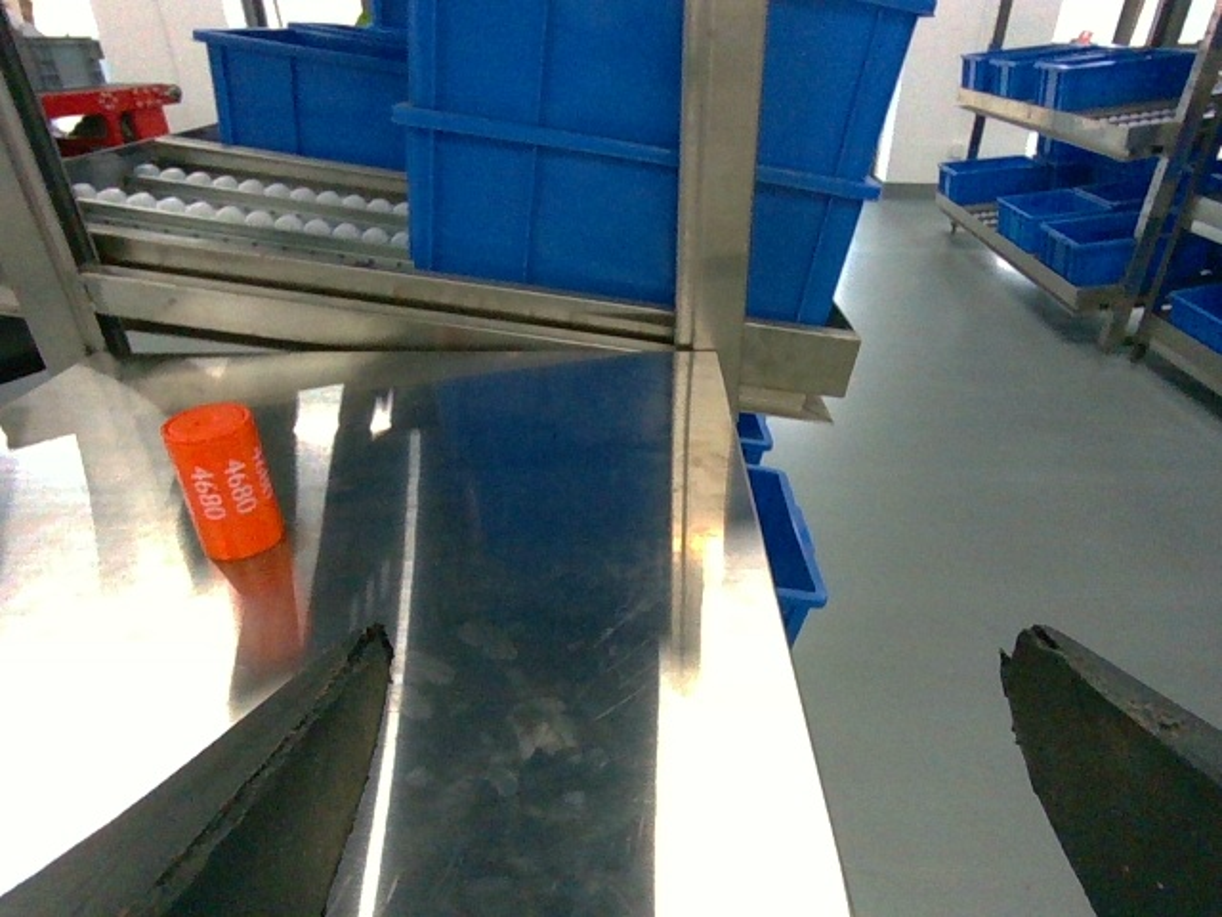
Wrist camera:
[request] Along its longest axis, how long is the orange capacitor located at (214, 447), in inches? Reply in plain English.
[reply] The estimate for the length of the orange capacitor located at (214, 447) is 3.6 inches.
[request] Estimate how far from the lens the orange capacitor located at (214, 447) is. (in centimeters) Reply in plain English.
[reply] The range from the camera to the orange capacitor located at (214, 447) is 42.1 centimeters.
